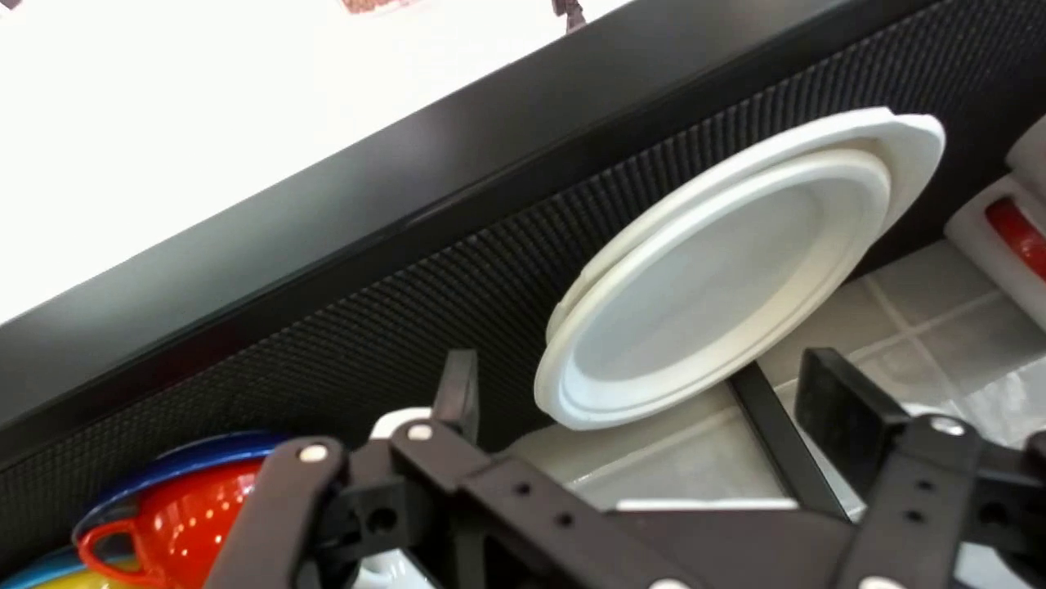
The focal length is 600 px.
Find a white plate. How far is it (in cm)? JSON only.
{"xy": [728, 276], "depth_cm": 35.1}
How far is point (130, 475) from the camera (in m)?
0.295
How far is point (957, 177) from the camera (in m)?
0.379
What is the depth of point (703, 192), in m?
0.235
